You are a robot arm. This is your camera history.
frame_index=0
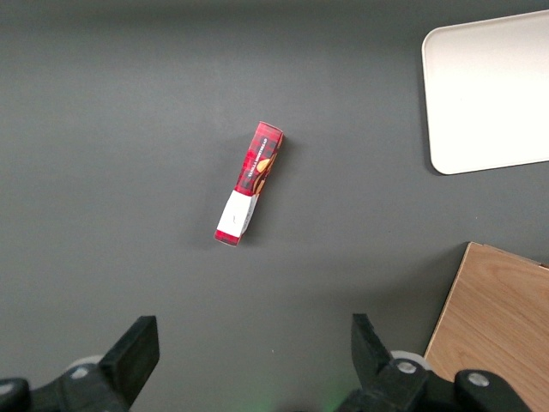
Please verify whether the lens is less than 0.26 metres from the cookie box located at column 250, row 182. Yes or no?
No.
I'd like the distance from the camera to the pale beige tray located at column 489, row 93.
It's 0.613 metres away.
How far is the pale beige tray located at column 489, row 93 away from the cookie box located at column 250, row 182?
Looks like 0.474 metres.
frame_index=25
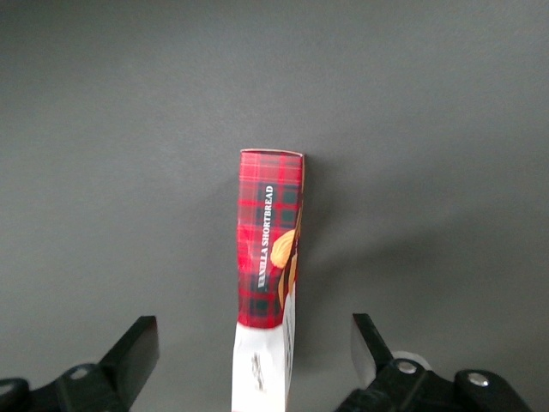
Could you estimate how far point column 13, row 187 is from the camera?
Close to 0.336 metres.
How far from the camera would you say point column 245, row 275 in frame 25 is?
0.221 metres, roughly.
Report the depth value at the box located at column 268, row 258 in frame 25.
0.218 metres.
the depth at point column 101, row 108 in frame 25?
Roughly 0.317 metres from the viewpoint.
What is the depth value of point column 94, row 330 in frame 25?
It's about 0.354 metres away.
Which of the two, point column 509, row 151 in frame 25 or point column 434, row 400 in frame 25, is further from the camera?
point column 509, row 151 in frame 25
